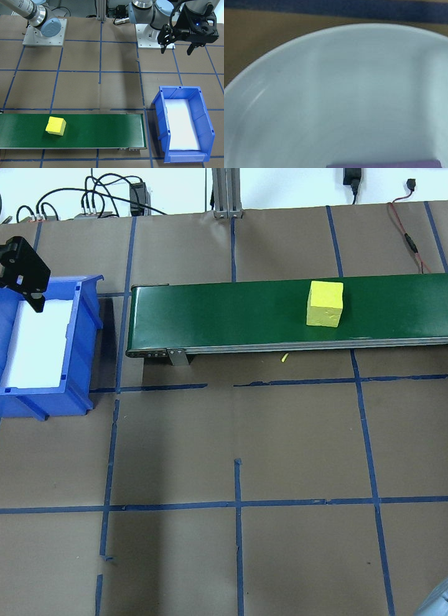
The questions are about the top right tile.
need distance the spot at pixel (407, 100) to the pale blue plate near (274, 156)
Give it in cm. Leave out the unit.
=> 7.8
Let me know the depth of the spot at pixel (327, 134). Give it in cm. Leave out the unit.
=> 19.6
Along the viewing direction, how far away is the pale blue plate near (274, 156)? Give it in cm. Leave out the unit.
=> 20.2
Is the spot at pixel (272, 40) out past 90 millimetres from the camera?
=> yes
